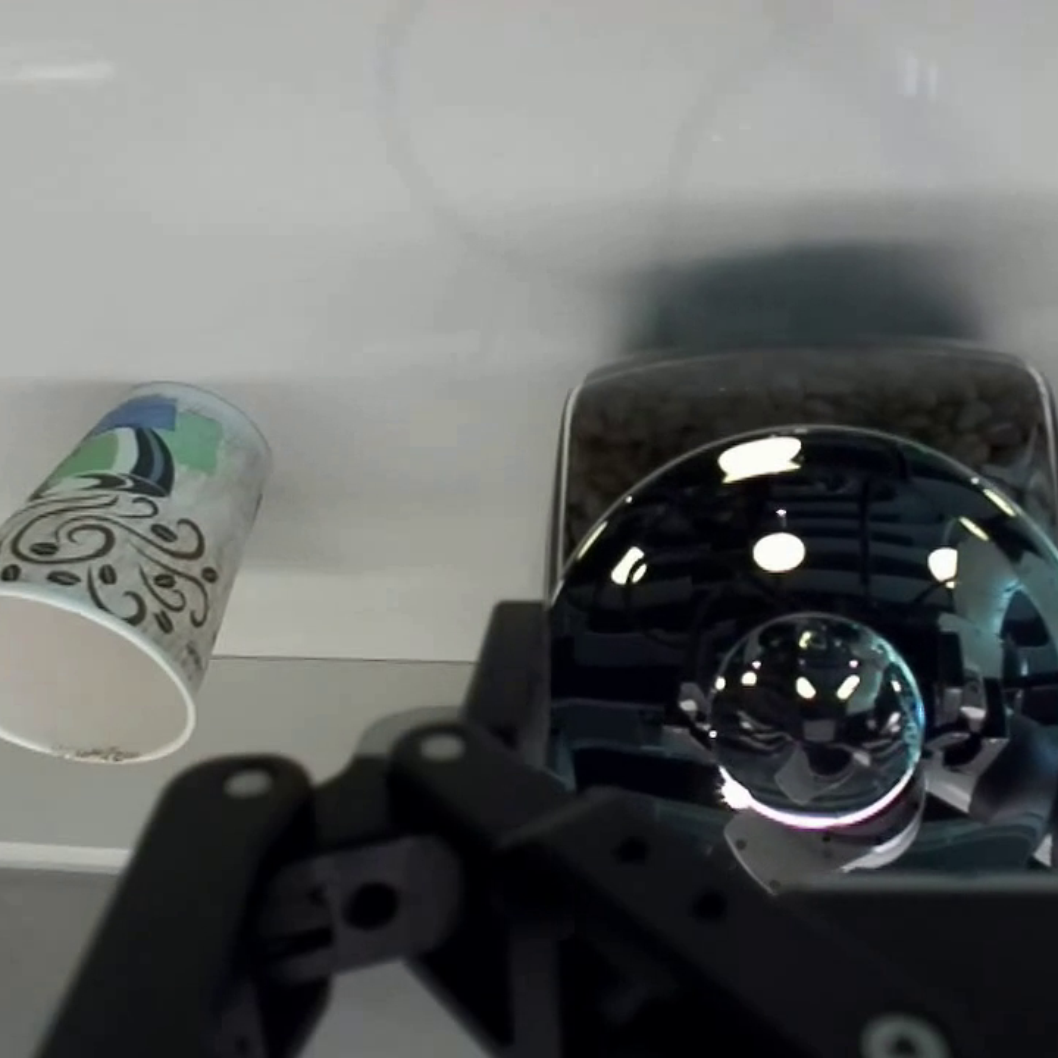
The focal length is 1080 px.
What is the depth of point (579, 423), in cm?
29.1
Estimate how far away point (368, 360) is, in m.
0.374
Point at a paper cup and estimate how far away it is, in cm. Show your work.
Position in the image: (56, 644)
Edges: (31, 497), (205, 669)
Size in the image = sqrt((205 - 31)^2 + (669 - 497)^2) = 245 px
Actual size ≈ 7.6 cm
Depth = focal length * actual size / size in the image = 1080 * 7.6 / 245 = 33.5 cm
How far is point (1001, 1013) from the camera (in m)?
0.082
